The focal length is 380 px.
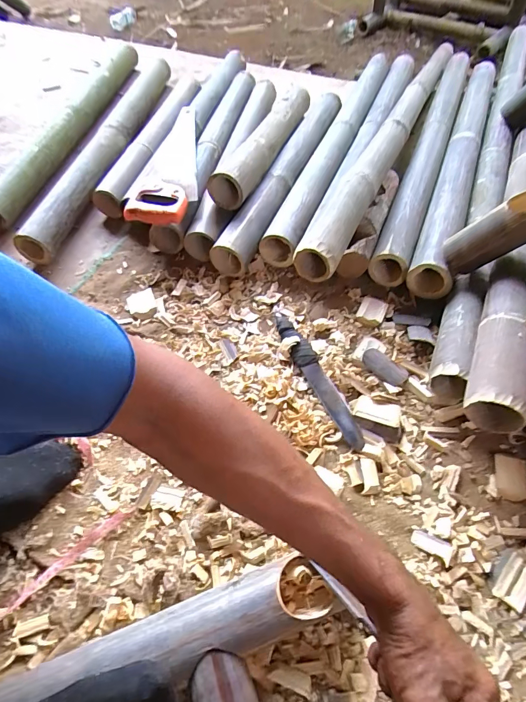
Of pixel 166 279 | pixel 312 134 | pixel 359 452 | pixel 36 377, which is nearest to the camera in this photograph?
pixel 36 377

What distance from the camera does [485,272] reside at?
64.1cm

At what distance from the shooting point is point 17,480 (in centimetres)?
51.2

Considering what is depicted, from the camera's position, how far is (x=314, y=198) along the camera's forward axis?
779 mm

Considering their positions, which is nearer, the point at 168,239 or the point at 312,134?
the point at 168,239

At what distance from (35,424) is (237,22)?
2487mm

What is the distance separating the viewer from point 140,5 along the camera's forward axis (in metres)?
2.129

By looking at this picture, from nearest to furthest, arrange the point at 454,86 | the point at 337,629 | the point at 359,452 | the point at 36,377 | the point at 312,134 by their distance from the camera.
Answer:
1. the point at 36,377
2. the point at 337,629
3. the point at 359,452
4. the point at 312,134
5. the point at 454,86

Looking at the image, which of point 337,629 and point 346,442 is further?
point 346,442

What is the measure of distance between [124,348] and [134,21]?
236.4cm

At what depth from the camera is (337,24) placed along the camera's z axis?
1.888 meters

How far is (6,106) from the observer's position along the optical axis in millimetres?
1206

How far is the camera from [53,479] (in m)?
0.526

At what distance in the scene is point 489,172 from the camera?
83.0 centimetres

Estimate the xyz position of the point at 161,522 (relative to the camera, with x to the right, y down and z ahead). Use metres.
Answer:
(-0.135, 0.230, 0.508)

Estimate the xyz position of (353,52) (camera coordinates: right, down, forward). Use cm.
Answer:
(42.4, -140.0, 178.8)

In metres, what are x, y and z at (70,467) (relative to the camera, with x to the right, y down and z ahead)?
(-0.275, 0.166, 0.542)

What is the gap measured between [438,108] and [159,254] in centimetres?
83.8

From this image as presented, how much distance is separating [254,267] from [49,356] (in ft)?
1.952

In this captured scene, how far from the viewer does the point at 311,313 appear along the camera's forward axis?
0.697m

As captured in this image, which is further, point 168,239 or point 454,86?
point 454,86

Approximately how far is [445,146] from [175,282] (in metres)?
0.705

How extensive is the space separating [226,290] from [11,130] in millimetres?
856
